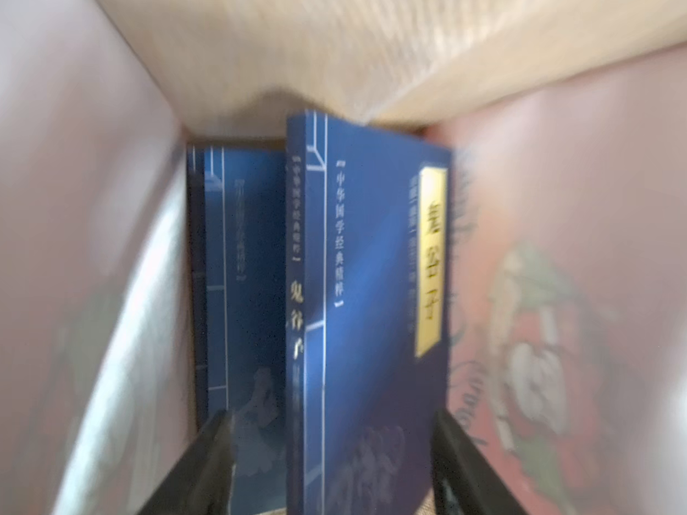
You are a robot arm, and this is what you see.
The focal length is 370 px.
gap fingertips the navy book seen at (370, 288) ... 2in
